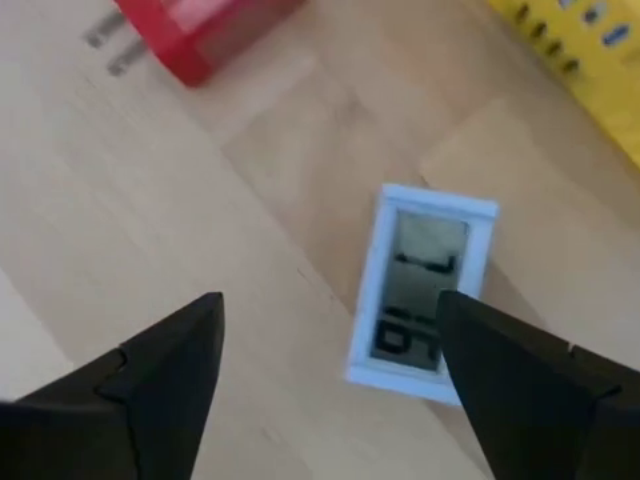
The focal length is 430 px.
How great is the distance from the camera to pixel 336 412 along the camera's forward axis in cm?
15.0

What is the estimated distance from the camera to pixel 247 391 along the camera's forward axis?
15.1 centimetres

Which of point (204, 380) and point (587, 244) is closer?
point (204, 380)

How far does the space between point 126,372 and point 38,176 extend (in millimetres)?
127

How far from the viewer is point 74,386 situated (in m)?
0.059

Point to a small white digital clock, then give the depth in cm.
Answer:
(418, 300), 13.5 cm

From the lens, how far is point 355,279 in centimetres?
14.9

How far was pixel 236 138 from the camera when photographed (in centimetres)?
15.1

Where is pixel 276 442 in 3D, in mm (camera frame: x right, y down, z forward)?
(-15, 71, 151)

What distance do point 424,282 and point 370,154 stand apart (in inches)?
1.84

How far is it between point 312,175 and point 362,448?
95 millimetres

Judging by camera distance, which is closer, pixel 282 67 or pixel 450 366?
pixel 450 366

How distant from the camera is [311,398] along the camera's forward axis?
0.150 m

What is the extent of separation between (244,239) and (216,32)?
67 millimetres

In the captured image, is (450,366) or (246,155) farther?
(246,155)

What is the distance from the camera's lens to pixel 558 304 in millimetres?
145

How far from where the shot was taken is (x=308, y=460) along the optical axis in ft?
0.494

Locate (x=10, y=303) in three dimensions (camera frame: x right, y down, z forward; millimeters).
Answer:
(-117, 24, 156)
